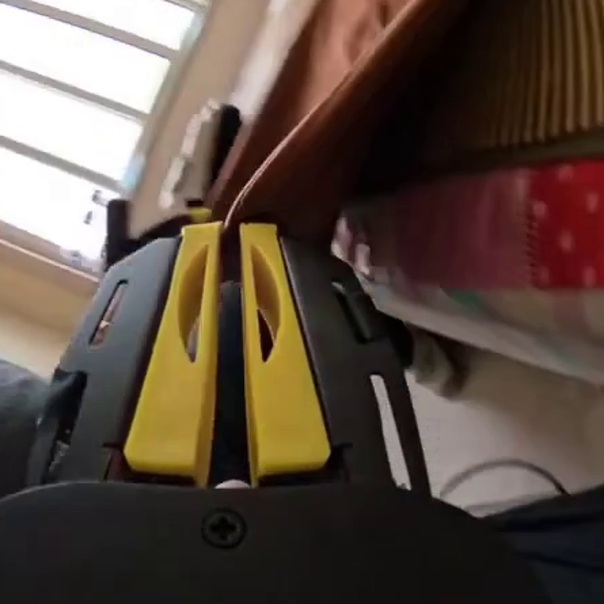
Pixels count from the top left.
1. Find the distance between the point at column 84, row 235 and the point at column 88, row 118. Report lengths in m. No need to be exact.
0.7 meters
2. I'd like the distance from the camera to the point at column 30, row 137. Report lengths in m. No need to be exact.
1.5 meters
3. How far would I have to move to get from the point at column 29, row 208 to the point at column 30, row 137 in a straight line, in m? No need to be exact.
0.4 meters
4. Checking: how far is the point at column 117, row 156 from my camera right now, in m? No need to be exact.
1.7 meters
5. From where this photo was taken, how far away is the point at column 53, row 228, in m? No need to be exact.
1.7 meters
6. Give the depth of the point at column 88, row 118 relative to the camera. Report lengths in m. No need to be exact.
1.6 meters
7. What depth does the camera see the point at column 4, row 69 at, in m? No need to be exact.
1.4 meters
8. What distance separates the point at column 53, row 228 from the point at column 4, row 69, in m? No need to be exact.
1.0 meters
